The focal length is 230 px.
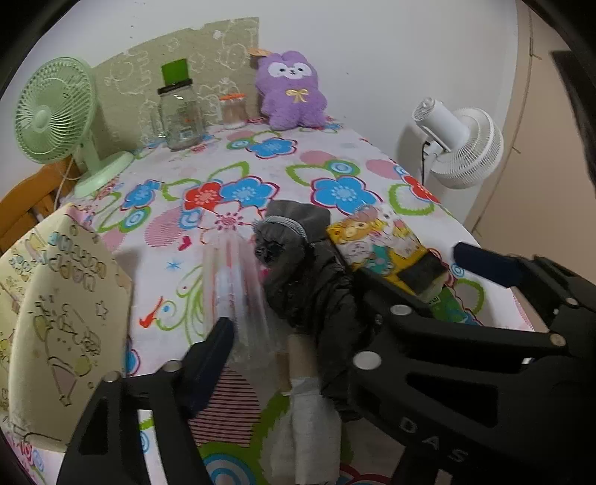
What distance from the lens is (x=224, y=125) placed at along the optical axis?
17.09 inches

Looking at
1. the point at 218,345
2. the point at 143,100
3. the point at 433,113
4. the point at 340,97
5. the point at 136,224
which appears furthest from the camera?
the point at 340,97

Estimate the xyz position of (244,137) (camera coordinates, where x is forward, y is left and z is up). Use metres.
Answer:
(0.381, 0.106, 0.232)

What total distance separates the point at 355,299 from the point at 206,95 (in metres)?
0.567

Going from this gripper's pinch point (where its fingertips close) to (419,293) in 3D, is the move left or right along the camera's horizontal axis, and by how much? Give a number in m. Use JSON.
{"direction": "right", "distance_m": 0.063}

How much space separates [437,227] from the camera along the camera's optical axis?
0.699 ft

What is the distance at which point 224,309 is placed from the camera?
13.6cm

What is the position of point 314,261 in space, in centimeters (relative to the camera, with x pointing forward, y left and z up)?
(12.5, -0.8, 0.0)

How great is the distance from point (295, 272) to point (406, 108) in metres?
0.733

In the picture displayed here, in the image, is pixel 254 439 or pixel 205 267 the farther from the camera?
pixel 205 267

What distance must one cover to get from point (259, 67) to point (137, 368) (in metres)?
0.552

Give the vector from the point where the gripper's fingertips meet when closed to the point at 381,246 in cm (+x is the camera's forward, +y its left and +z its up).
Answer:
(0.1, -4.9, 4.3)

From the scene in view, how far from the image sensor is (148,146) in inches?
16.68

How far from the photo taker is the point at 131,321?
14.6cm

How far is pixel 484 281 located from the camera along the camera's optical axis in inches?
6.57

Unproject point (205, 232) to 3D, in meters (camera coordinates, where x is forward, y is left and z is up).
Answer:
(0.208, 0.092, 0.027)

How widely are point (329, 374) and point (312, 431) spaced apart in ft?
0.104

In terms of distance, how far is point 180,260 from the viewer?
7.34 inches

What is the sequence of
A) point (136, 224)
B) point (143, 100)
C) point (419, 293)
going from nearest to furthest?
1. point (419, 293)
2. point (136, 224)
3. point (143, 100)

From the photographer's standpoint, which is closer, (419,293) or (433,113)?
(419,293)

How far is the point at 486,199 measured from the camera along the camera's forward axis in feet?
2.765

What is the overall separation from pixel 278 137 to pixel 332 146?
0.350ft

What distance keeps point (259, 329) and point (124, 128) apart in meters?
0.611

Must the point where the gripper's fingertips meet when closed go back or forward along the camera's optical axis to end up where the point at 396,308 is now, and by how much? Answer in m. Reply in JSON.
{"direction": "back", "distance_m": 0.052}

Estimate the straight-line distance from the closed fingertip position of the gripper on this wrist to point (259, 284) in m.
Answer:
0.041

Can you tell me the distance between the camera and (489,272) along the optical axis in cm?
11.0

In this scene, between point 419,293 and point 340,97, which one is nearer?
point 419,293
